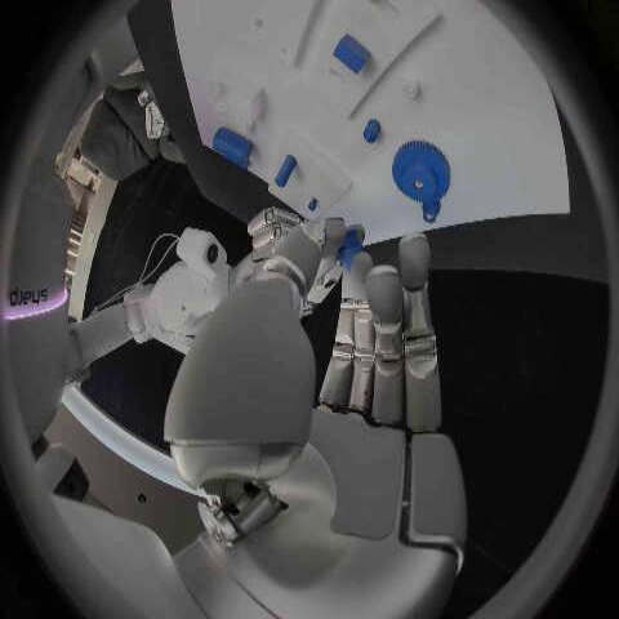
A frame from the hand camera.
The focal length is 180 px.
The spot at [254, 156] lies at roughly 24.7 cm from the camera.
Of the pair the spot at [265, 168] and the spot at [279, 133], the one farther out is the spot at [265, 168].
Of the two, the spot at [426, 186] and the spot at [431, 159], the farther is the spot at [426, 186].
With the spot at [387, 133] set to zero depth, the spot at [458, 221] sits at 3.0 cm.
From the spot at [458, 221] to the spot at [265, 168] it is 30.8 cm.
